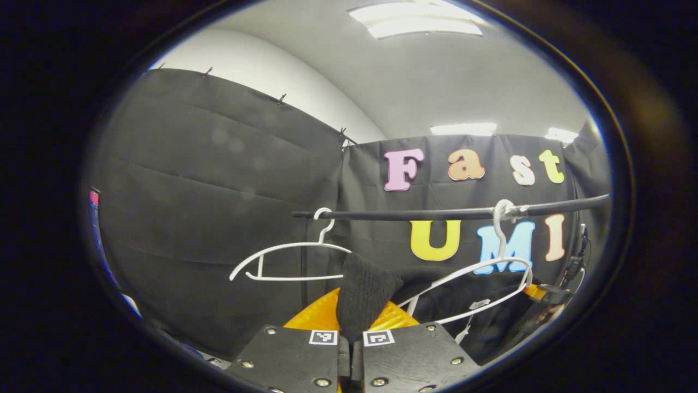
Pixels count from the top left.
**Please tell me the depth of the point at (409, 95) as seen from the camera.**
2304 mm.

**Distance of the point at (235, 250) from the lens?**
701 mm.

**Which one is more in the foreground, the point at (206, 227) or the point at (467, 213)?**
The point at (467, 213).

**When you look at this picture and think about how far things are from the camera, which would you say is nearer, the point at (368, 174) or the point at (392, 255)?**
The point at (392, 255).

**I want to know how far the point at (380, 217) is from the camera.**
329 mm.

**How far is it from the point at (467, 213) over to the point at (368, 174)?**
1168 mm.

